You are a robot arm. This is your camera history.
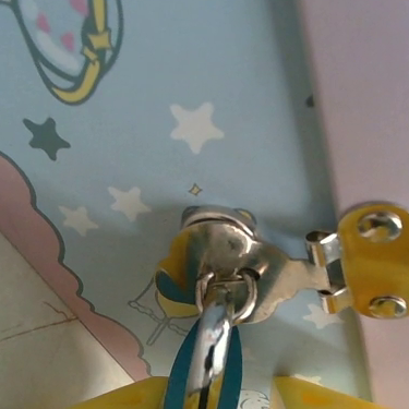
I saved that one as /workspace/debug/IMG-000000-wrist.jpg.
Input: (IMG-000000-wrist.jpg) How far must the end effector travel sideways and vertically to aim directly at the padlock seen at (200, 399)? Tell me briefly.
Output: 0.4 cm left and 2.1 cm up in the tool frame.
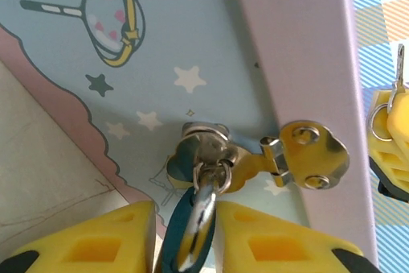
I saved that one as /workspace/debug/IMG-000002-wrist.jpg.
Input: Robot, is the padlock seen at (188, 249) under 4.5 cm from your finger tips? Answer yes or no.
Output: Yes.
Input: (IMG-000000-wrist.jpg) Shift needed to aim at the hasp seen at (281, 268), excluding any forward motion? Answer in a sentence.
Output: The offset is 0.8 cm right and 4.1 cm up.
